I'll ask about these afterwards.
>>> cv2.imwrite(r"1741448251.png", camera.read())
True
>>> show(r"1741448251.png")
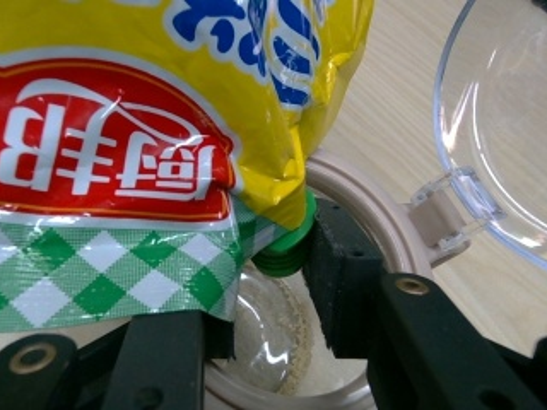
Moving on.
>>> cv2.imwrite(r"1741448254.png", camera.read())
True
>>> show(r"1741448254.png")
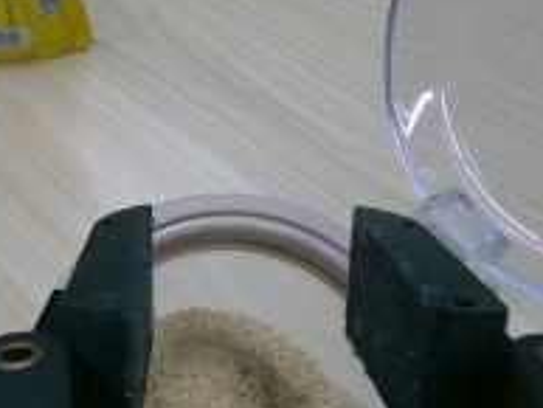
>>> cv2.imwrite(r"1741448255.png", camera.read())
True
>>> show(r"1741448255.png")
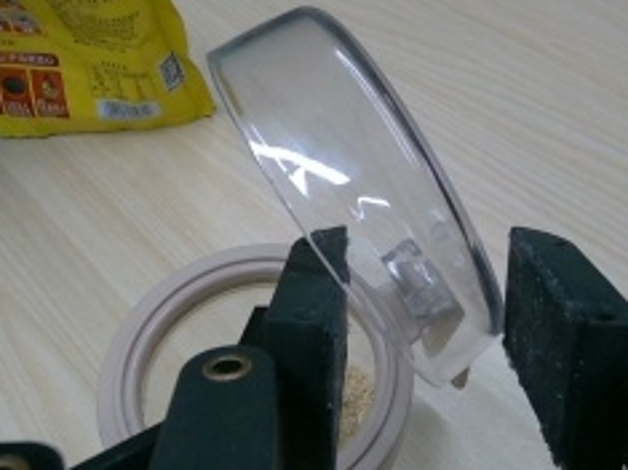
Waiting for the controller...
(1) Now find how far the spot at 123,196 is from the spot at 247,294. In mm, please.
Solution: Approx. 163mm
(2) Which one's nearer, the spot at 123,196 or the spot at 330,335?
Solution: The spot at 330,335
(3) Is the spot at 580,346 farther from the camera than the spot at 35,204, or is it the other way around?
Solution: The spot at 35,204
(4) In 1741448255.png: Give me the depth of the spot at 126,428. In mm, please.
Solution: Approx. 135mm
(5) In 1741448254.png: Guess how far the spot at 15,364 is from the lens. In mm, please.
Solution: Approx. 65mm
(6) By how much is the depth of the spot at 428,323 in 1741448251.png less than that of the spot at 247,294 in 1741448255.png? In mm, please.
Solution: 119mm
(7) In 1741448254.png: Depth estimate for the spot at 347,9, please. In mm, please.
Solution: Approx. 356mm
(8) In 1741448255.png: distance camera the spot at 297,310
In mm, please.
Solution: Approx. 81mm
